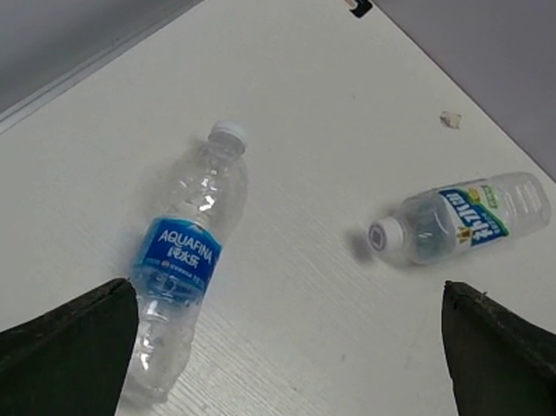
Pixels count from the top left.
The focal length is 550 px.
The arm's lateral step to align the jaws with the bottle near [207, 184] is 71 millimeters left.
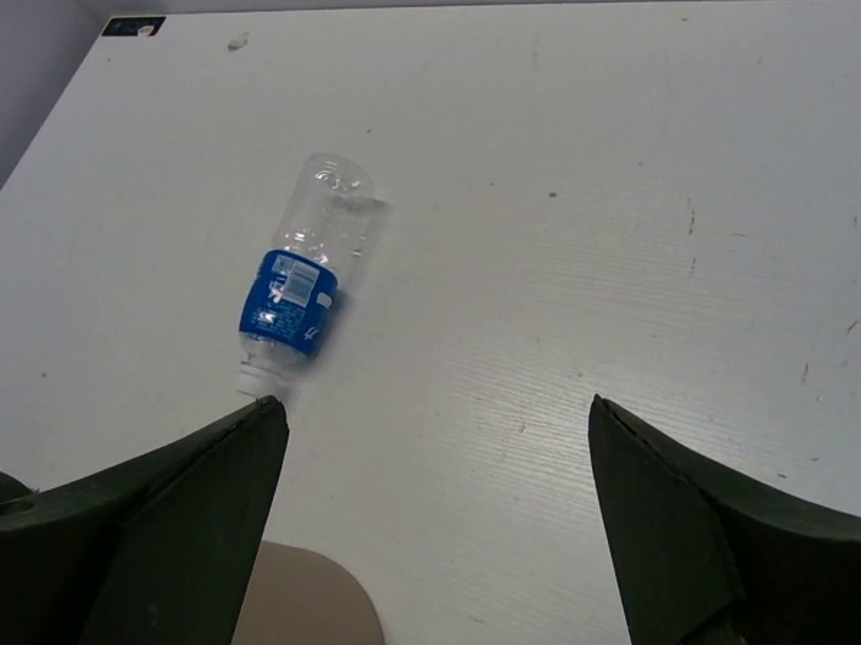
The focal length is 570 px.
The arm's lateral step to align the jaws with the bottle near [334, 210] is 115 millimeters left.
